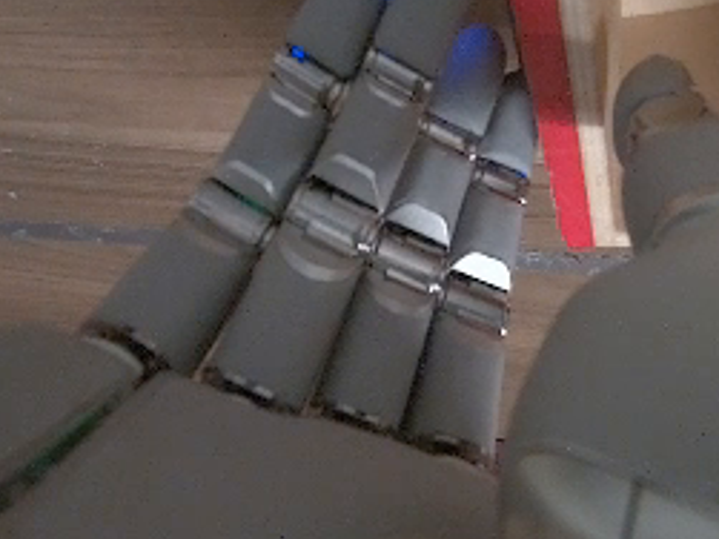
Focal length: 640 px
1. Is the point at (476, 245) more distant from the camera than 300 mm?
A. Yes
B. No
B
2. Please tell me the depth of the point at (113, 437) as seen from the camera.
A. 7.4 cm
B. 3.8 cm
A
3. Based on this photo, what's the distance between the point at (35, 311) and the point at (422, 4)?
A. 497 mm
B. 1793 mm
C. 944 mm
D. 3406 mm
A
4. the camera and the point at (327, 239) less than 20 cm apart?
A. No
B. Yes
B
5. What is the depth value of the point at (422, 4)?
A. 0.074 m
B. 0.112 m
B
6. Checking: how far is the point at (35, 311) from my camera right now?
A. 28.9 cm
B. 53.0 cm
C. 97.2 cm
B
